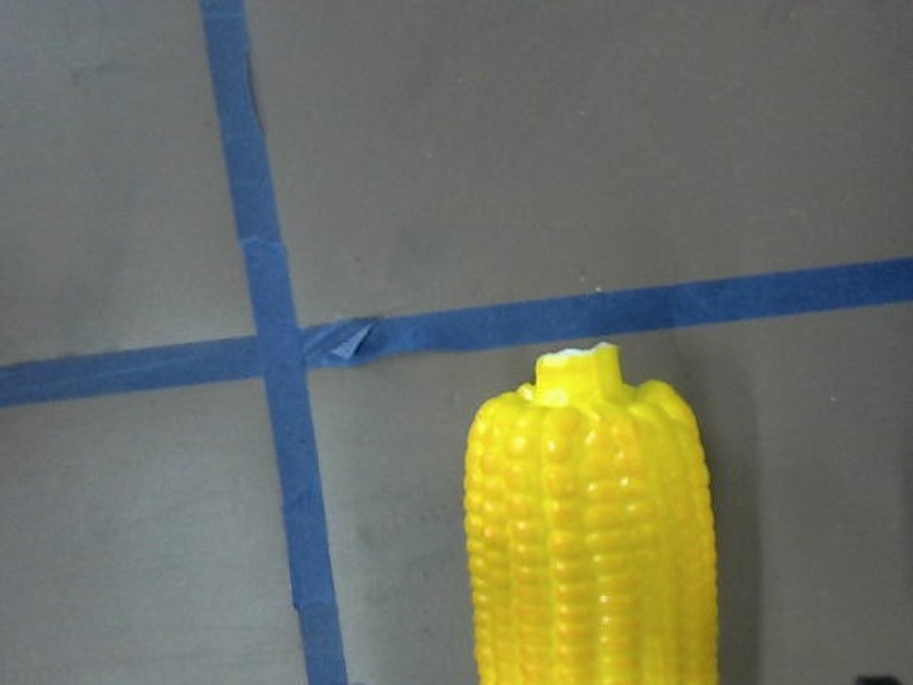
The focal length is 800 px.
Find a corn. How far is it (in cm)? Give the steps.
Pixel: (590, 526)
Opposite edges: (474, 595), (715, 579)
Size in pixels = √((715 - 474)² + (595 - 579)²) = 242 px
Physical size ≈ 4.8 cm
Distance = focal length × physical size / size in pixels = 800 × 4.8 / 242 = 15.9 cm
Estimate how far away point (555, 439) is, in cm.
14.7
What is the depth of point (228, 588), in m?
0.20
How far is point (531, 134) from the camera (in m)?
0.18
